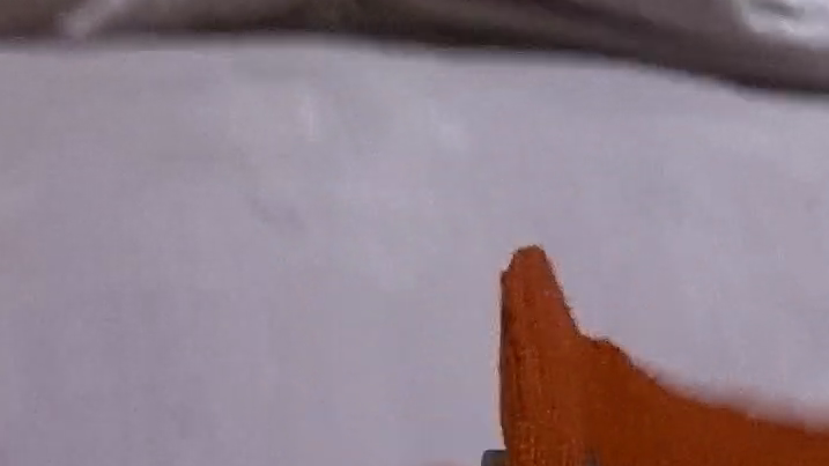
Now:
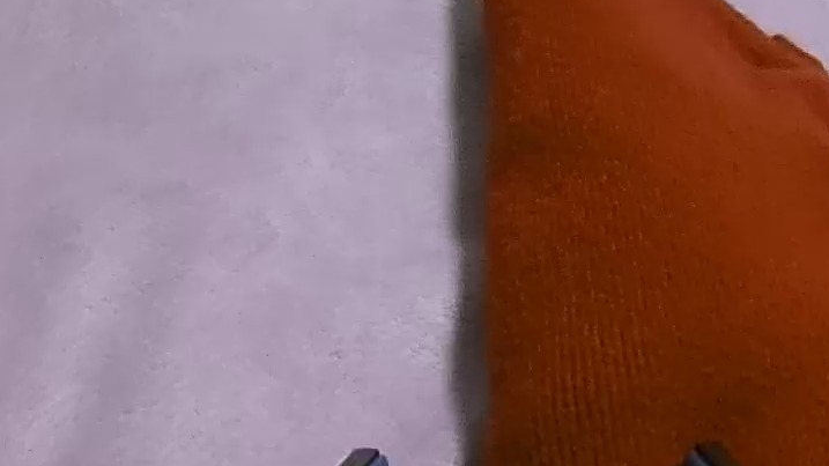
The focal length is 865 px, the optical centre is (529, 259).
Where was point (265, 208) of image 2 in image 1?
out of view
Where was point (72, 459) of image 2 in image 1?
out of view
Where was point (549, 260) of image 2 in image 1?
out of view
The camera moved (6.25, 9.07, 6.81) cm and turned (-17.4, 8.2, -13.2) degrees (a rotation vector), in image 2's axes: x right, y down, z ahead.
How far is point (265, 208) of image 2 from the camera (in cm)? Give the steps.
Same point in image 1: out of view, so can't triangulate
Estimated depth ≈ 20.6 cm
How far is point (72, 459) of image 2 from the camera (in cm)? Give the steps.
Same point in image 1: out of view, so can't triangulate
Estimated depth ≈ 14.9 cm
